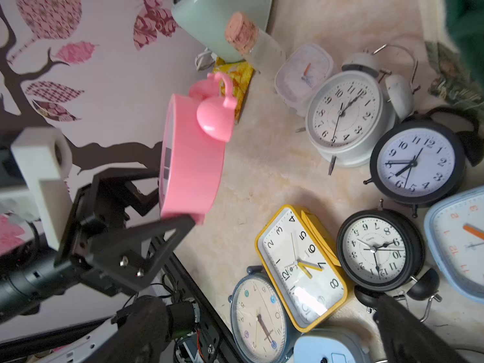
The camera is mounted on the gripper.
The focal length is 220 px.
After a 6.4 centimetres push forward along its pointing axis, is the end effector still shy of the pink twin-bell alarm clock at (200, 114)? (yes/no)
yes
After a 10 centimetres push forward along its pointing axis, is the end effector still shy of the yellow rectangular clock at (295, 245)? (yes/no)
yes
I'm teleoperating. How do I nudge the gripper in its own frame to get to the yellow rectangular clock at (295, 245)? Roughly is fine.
The TCP reaches the yellow rectangular clock at (295, 245) after a tool-frame translation of 3 centimetres right, 13 centimetres down and 19 centimetres forward.
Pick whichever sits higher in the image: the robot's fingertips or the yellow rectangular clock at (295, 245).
In the image, the yellow rectangular clock at (295, 245) appears higher than the robot's fingertips.
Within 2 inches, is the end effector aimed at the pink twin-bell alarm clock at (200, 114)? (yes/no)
no
